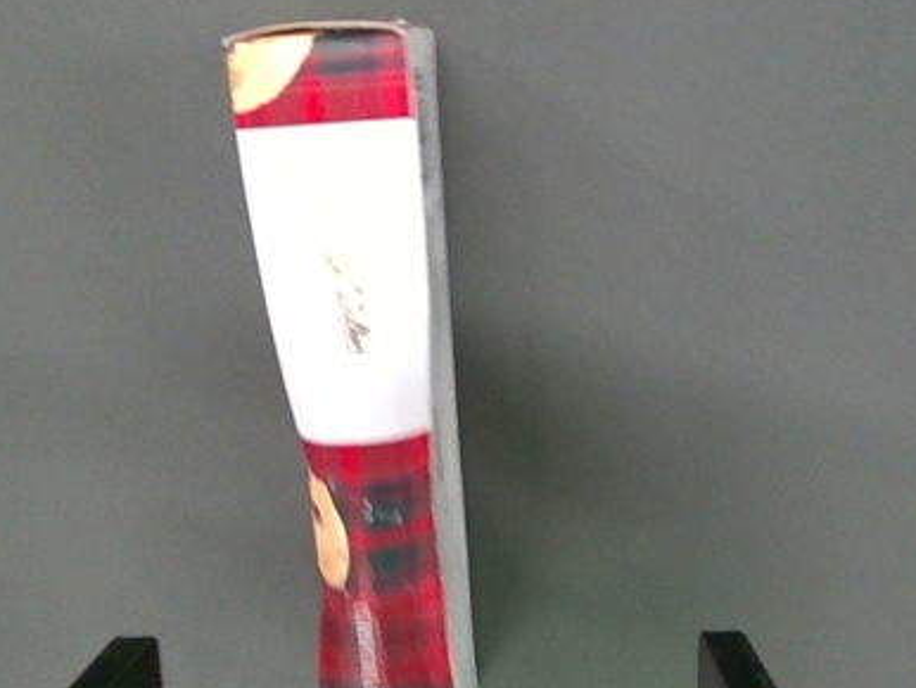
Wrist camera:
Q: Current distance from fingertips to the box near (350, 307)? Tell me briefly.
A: Estimated at 7.8 centimetres.
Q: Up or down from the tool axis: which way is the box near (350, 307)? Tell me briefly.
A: Move up.
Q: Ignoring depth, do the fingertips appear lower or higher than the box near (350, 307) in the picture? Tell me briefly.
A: In the picture, the fingertips appear lower than the box near (350, 307).
